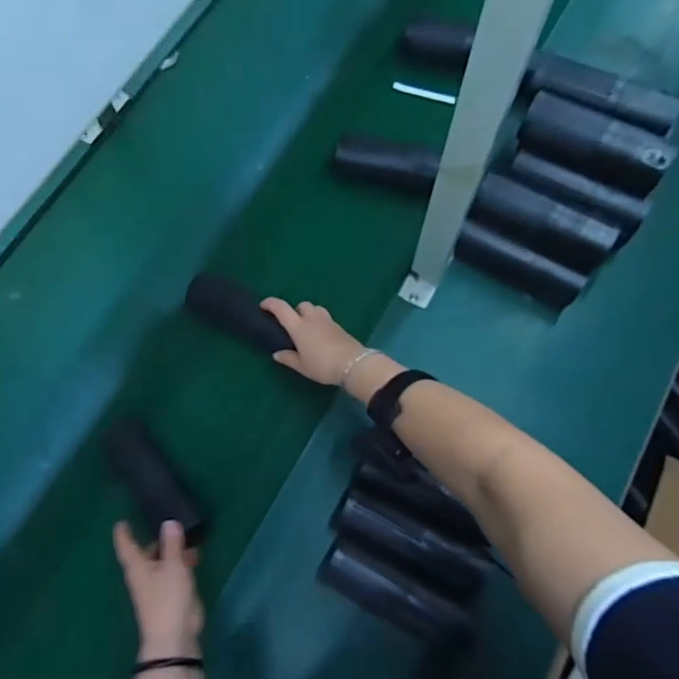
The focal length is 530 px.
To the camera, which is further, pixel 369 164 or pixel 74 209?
pixel 74 209

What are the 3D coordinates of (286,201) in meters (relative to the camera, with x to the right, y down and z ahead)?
(-0.068, -0.170, 0.673)

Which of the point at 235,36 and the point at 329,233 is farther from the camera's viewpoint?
the point at 235,36

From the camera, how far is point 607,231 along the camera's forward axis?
61.3 cm

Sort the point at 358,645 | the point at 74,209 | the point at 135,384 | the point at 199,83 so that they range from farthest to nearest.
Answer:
the point at 199,83, the point at 74,209, the point at 135,384, the point at 358,645

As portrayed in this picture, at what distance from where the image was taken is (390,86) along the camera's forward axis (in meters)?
0.843

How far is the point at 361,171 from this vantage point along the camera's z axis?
68.8 centimetres

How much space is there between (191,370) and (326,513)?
0.785ft

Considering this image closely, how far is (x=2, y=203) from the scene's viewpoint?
9.7 cm

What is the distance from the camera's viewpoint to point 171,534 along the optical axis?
516mm

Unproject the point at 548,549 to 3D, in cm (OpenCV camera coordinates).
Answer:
(12.4, 12.6, 31.5)

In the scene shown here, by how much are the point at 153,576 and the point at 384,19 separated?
0.800 m

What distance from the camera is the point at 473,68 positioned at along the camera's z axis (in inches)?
16.02

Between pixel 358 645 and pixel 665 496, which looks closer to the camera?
pixel 358 645

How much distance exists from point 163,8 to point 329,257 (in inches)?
22.42

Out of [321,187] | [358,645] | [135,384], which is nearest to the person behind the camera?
[358,645]

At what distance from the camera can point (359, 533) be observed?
55.7cm

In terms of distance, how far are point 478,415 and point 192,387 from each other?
0.374m

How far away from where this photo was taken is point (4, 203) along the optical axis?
0.319 feet

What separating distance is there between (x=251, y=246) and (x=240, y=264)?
2.7 centimetres

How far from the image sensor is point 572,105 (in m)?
0.618

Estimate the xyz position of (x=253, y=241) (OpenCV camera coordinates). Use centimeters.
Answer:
(-10.9, -12.0, 66.5)

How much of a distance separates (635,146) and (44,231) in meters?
0.765
